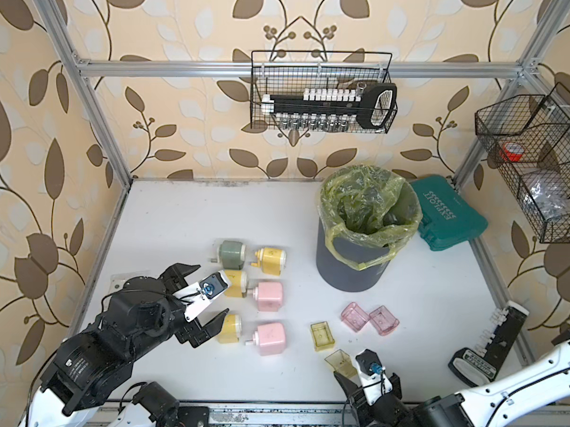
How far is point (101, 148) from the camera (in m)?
1.120
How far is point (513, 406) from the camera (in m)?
0.475
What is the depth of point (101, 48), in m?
0.911
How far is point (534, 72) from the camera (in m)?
0.897
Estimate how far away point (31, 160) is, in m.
0.791
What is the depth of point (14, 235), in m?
0.742
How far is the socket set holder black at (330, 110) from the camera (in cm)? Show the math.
Actual span ~ 11.3 cm
Endpoints: (329, 88), (331, 131)
Apparent span = sqrt((331 - 329)**2 + (131 - 88)**2) = 43 px
Focal length ~ 350 px
Depth = focal length * actual span / apparent span = 350 * 11.3 / 43 = 92.0 cm
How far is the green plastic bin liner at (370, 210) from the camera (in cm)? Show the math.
Actual span ~ 23.9 cm
Endpoints: (352, 164), (389, 256)
Apparent span = sqrt((389 - 352)**2 + (256 - 164)**2) = 99 px
Depth = focal length * actual span / apparent span = 350 * 23.9 / 99 = 84.5 cm
